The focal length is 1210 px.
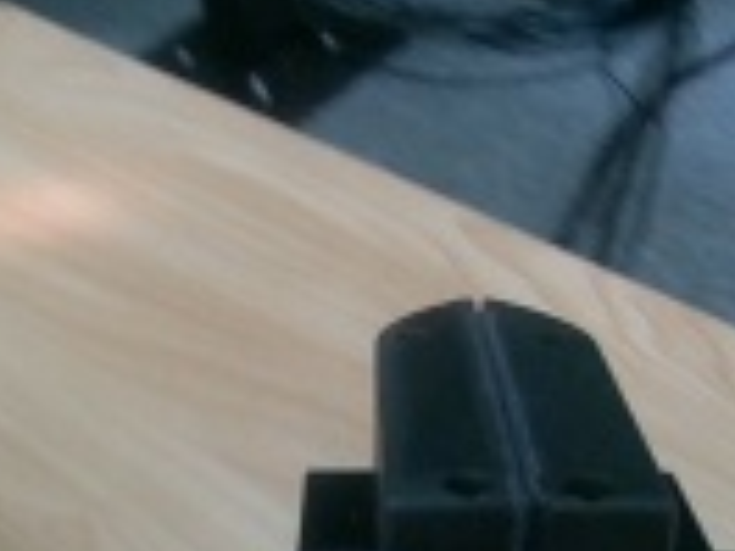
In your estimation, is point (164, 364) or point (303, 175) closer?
point (164, 364)

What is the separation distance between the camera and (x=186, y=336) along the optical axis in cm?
42.5

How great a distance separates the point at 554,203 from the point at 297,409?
1.04 meters

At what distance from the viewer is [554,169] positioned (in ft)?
4.75

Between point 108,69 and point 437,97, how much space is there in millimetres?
1042

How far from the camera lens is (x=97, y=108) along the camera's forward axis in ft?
1.77

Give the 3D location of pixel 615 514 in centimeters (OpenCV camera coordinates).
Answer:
(1.6, 1.6, 8.0)

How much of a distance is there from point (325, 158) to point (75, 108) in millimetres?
125

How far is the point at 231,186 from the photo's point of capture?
48.7 cm

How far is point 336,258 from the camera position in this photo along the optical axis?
44.8cm

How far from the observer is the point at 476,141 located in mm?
1504

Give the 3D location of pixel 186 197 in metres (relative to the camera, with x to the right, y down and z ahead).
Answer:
(-0.072, -0.030, 0.484)

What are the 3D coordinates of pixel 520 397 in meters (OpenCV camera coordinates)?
(0.012, 0.010, 0.097)

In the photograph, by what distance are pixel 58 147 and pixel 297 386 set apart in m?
0.18

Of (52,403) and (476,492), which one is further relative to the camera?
(52,403)

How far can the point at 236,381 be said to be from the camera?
40.6 centimetres

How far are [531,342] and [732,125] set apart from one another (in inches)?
56.66

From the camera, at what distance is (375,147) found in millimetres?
1512

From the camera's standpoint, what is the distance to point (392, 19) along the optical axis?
5.364 ft

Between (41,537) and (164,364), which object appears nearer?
(41,537)

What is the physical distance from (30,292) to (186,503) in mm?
125

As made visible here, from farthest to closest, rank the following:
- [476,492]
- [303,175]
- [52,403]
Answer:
[303,175], [52,403], [476,492]

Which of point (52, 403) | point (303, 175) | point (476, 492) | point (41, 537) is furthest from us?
point (303, 175)
